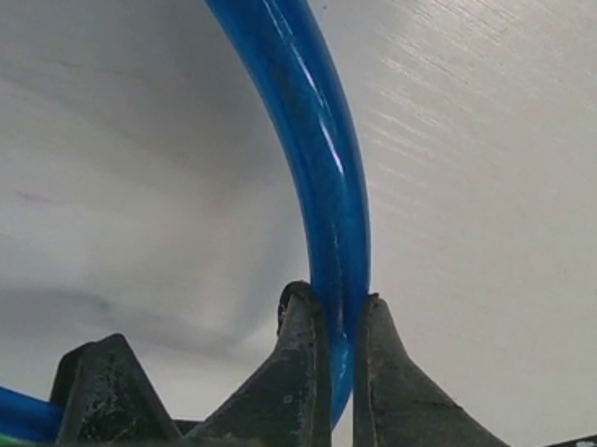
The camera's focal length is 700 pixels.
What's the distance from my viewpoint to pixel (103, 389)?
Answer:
approx. 20.2 cm
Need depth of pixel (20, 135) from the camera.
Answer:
approx. 14.9 cm
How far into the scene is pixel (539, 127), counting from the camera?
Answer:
approx. 13.2 cm
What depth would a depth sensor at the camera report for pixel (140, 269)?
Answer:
approx. 19.7 cm
